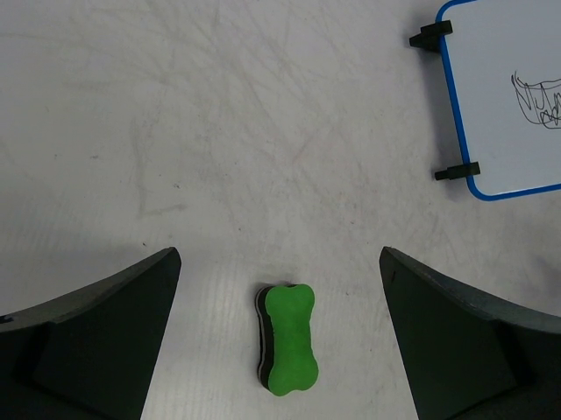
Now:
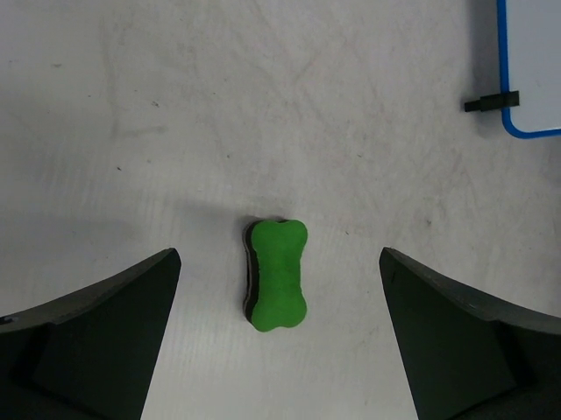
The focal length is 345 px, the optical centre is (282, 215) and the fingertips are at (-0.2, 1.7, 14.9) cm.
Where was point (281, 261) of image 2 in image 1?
[293, 323]
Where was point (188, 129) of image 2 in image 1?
[204, 206]
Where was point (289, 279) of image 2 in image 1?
[301, 341]
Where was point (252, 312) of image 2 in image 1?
[269, 376]
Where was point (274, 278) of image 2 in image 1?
[288, 341]
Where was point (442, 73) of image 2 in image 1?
[413, 148]
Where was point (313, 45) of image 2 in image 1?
[306, 131]
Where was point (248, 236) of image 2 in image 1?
[261, 302]
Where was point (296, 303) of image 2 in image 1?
[309, 364]
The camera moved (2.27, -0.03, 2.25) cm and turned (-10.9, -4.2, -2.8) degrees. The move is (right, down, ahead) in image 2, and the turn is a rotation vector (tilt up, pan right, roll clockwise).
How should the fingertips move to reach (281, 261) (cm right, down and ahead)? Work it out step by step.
In image 1: (293, 323)
Lens distortion: small
With the camera's turn undone = (293, 323) rotated by (10.9, 4.2, 2.8) degrees = (314, 256)
Shift in x = 314 - 281 = 33 px
Pixels from centre = 314 - 282 = 32 px
Depth = (focal length * move right - pixels from centre * move ahead) / shift = (345 * 2.27 - 32 * 2.25) / 33 = (783.15 - 72) / 33 = 711.15 / 33 = 21.6 cm
Right of the camera = (x - centre x) * depth / focal length = (281 - 282) * 21.6 / 345 = -0.1 cm
Down from the camera = (y - centre y) * depth / focal length = (261 - 215) * 21.6 / 345 = 2.9 cm
Offset = (right, down, depth) - fingertips = (-0.1, 2.9, 21.6) - (-0.2, 1.7, 14.9) = (0.1, 1.2, 6.7) cm
Would closing now pinch that exact spot? no
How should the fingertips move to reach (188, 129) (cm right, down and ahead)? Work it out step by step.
In image 1: (204, 206)
Lens distortion: small
With the camera's turn undone = (204, 206) rotated by (10.9, 4.2, 2.8) degrees = (231, 137)
Shift in x = 231 - 188 = 43 px
Pixels from centre = 231 - 282 = -51 px
Depth = (focal length * move right - pixels from centre * move ahead) / shift = (345 * 2.27 - (-51) * 2.25) / 43 = (783.15 - (-114.75)) / 43 = 897.9 / 43 = 20.9 cm
Right of the camera = (x - centre x) * depth / focal length = (188 - 282) * 20.9 / 345 = -5.7 cm
Down from the camera = (y - centre y) * depth / focal length = (129 - 215) * 20.9 / 345 = -5.2 cm
Offset = (right, down, depth) - fingertips = (-5.7, -5.2, 20.9) - (-0.2, 1.7, 14.9) = (-5.5, -6.9, 6.0) cm
Would closing now pinch that exact spot? no
